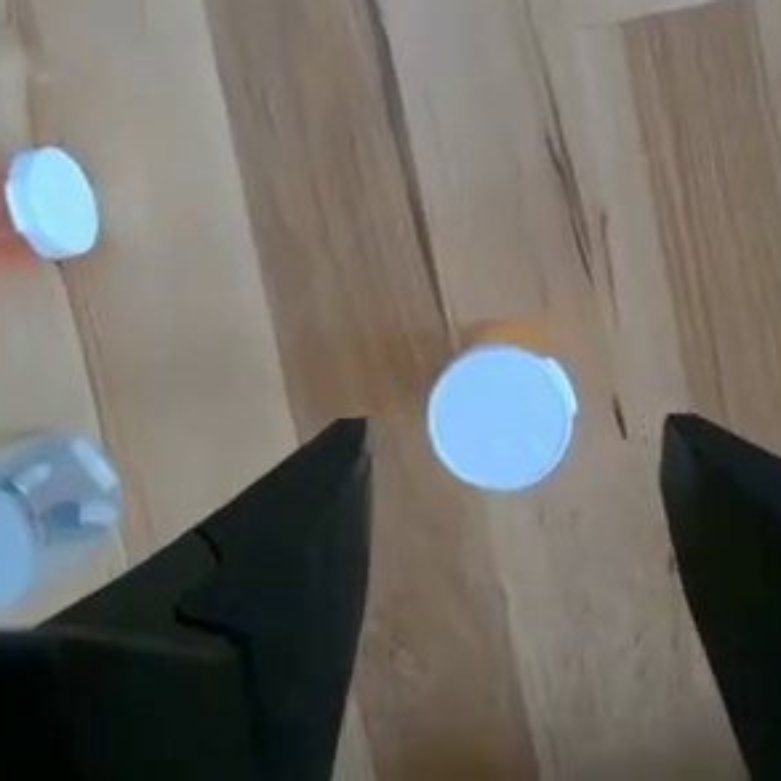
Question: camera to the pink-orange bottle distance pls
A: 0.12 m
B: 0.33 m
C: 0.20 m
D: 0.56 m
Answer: C: 0.20 m

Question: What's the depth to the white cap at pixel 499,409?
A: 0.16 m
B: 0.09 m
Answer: A: 0.16 m

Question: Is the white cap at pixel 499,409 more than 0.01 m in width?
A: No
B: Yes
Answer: B: Yes

